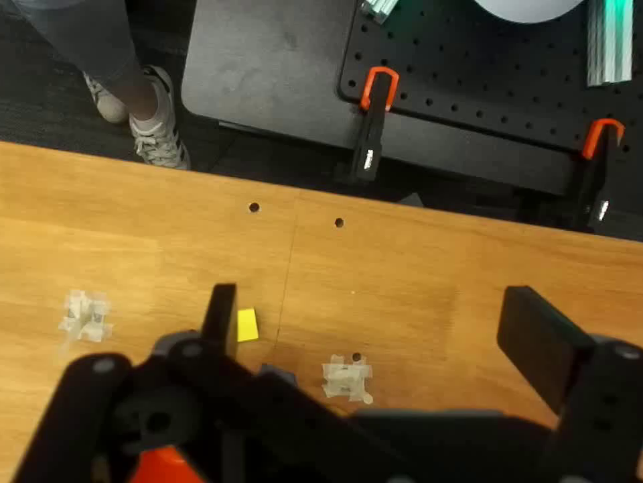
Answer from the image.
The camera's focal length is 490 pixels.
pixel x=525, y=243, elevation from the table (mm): 0
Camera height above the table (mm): 459
